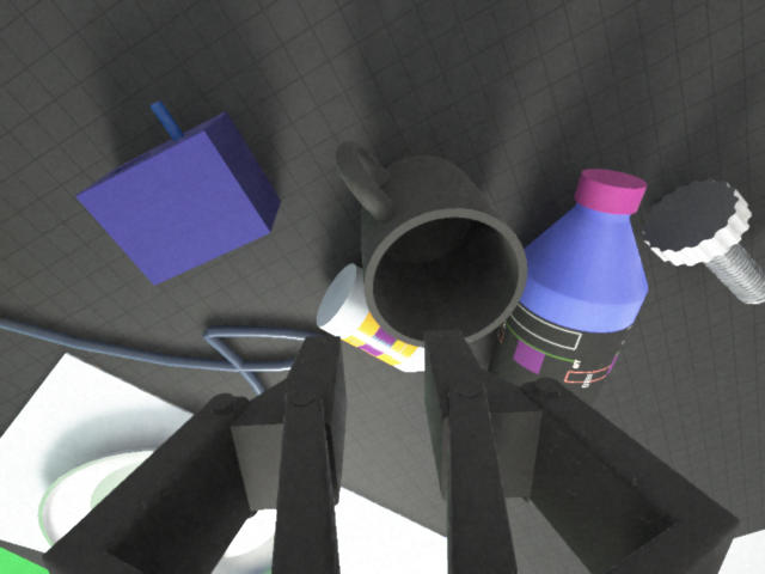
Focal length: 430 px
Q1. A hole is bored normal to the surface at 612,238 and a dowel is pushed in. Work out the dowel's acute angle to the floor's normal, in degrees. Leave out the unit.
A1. 32

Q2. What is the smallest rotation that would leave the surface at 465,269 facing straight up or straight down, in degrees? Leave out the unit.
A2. 89

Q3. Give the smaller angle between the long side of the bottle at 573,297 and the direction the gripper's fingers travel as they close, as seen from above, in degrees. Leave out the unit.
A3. 84

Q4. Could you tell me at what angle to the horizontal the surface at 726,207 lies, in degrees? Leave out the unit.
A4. 90

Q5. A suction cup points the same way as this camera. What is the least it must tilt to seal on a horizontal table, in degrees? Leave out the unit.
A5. 33

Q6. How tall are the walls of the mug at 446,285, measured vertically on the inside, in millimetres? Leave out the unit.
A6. 75

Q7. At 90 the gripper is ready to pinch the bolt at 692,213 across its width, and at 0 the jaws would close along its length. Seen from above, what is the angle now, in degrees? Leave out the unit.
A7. 41

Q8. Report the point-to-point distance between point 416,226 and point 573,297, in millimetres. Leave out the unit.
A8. 93

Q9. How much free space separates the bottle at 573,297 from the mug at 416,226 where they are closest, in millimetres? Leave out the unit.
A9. 21

